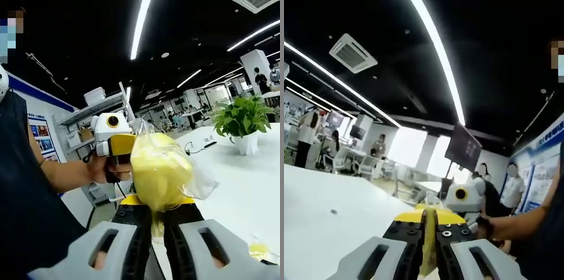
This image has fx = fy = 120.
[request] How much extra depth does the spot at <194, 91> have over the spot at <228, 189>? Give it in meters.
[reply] 4.69 m
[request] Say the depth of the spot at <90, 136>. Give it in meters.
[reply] 2.10 m
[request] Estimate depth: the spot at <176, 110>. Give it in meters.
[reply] 5.59 m
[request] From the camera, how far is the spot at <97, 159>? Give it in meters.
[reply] 0.24 m
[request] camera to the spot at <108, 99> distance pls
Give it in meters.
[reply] 2.00 m
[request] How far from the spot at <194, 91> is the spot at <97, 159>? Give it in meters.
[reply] 5.97 m
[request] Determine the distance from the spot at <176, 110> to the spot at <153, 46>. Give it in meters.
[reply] 3.72 m
